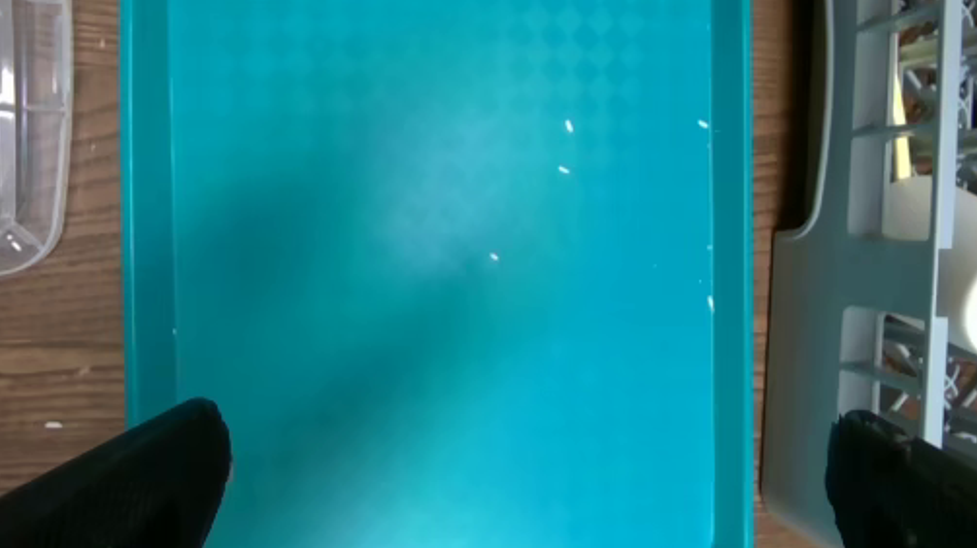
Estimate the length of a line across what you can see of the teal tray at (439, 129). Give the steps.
Physical size: about 30.2 cm
Edge pixels: (125, 209), (750, 209)
Size in the image = 750 - 125 = 625 px
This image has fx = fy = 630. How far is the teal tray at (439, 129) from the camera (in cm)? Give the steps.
Depth = focal length * physical size / size in the image = 630 * 30.2 / 625 = 30.4 cm
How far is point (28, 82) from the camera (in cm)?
26.7
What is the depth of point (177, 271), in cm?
28.3
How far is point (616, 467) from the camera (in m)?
0.337
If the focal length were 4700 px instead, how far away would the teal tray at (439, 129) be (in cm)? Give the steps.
Depth = focal length * physical size / size in the image = 4700 * 30.2 / 625 = 227.1 cm
